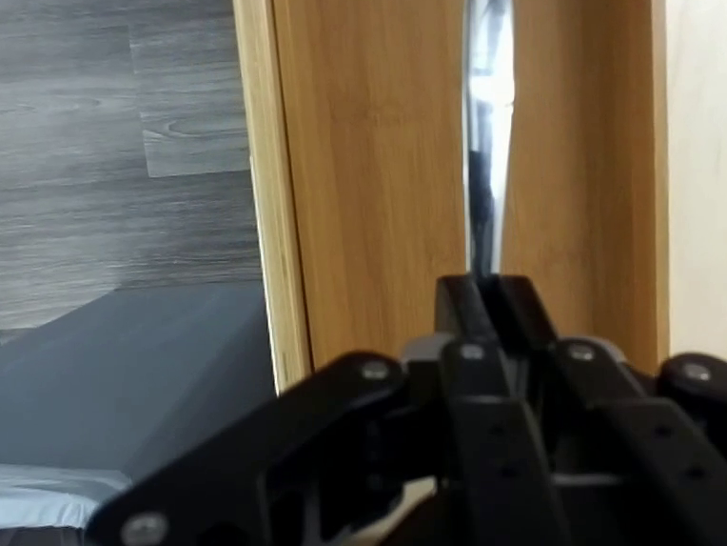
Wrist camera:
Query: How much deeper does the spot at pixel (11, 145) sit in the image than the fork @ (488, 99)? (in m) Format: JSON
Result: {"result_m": 0.932}
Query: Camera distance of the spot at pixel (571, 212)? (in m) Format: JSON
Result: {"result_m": 0.341}
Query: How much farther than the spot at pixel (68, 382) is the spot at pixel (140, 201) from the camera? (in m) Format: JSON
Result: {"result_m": 0.434}
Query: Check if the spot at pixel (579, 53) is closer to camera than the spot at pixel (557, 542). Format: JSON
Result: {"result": false}
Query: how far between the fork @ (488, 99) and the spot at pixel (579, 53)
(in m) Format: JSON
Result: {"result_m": 0.183}
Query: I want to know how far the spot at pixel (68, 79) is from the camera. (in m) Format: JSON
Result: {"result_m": 1.071}
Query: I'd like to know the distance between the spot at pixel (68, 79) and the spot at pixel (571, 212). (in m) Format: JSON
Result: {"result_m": 0.958}
